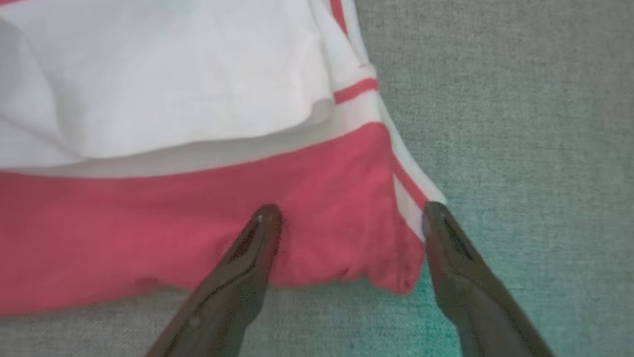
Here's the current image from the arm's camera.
<question>How far away does the point at [92, 141] sit from the point where this was shot (inches)? Answer in JSON.</question>
<answer>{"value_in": 4.0}</answer>
<question>Determine whether the point at [470, 181] is positioned at a distance of less than 6 in from the camera. Answer in JSON.</question>
<answer>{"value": true}</answer>
<question>I want to know how far the point at [283, 119] is from the camera. Report lengths in inches. Answer in JSON.</question>
<answer>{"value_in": 3.9}</answer>
<question>Quick one: depth of the point at [304, 170] (inches)? Answer in JSON.</question>
<answer>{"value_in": 4.0}</answer>
<question>the point at [54, 281] further than 3.1 in from cam
Answer in JSON.</question>
<answer>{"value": true}</answer>
<question>How far from the camera would you say the point at [331, 276] is (inches)? Answer in JSON.</question>
<answer>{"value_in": 3.8}</answer>
<question>How far into the scene is the point at [567, 96], counting from the camera (inches)? Answer in JSON.</question>
<answer>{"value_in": 4.5}</answer>
<question>How long would a straight line from the point at [567, 96] to the point at [331, 276] be (inches)? Answer in JSON.</question>
<answer>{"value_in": 3.9}</answer>
